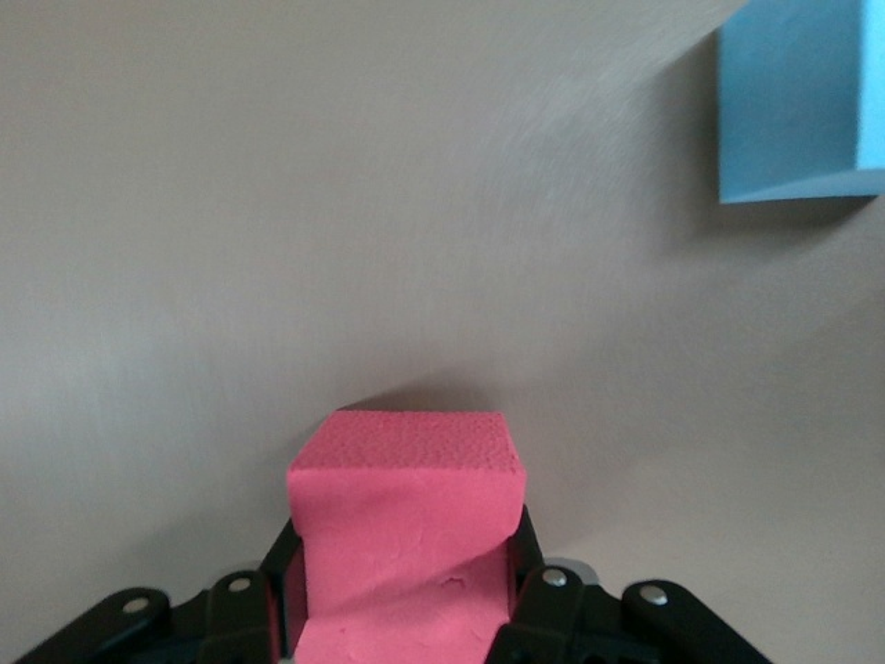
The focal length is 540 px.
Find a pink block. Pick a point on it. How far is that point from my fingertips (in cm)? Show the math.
Where the fingertips would meet: pixel (410, 529), depth: about 16.4 cm
Pink block: pixel (407, 498), depth: about 13.4 cm
Ahead = object depth - fingertip depth = 13.4 - 16.4 = -3.0 cm
Right of the fingertips: about 0.1 cm
Down from the fingertips: about -1.8 cm
Straight-line distance = sqrt(ahead^2 + right^2 + down^2) = sqrt((-3.0)^2 + 0.1^2 + (-1.8)^2) = 3.5 cm
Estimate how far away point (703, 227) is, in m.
0.187
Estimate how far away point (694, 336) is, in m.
0.192
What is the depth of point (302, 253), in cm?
18.5
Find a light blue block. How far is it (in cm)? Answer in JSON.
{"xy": [799, 61], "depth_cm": 14.1}
